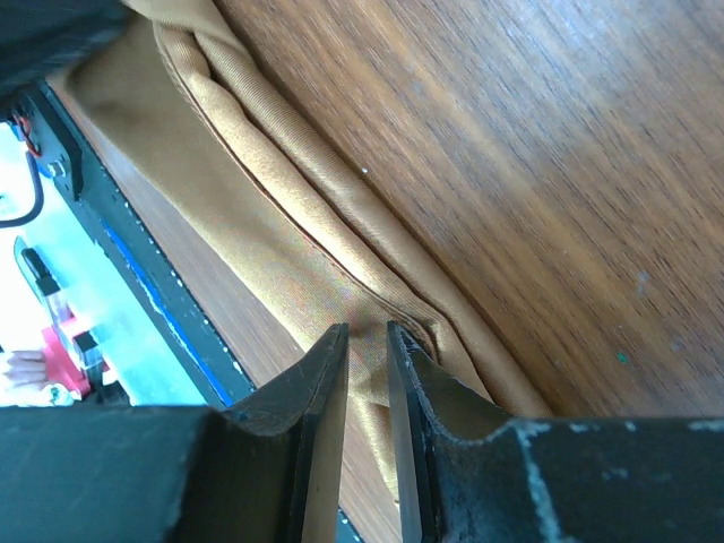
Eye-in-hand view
Which one is deeper in the image, the surface at (528, 365) or the surface at (471, 103)?
Answer: the surface at (528, 365)
camera to the surface at (292, 222) distance pls
Answer: 14.2 cm
Camera-to-surface at (206, 292) range?
Answer: 27.4 cm
Please compute the straight-line distance between the surface at (471, 103) and the surface at (128, 84).
Answer: 13.6 cm
Quick one: depth of the surface at (470, 342)?
Answer: 12.5 cm
